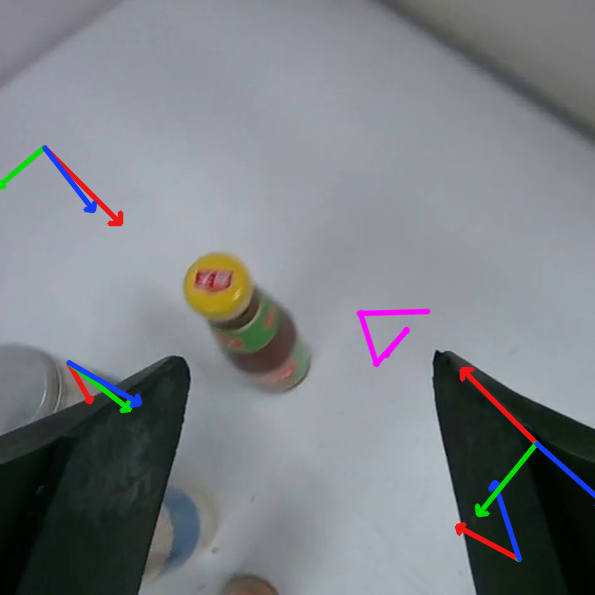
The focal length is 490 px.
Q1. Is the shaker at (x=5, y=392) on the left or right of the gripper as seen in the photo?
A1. Left.

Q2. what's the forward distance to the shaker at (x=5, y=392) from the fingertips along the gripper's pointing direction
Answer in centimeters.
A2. Approximately 5.5 cm.

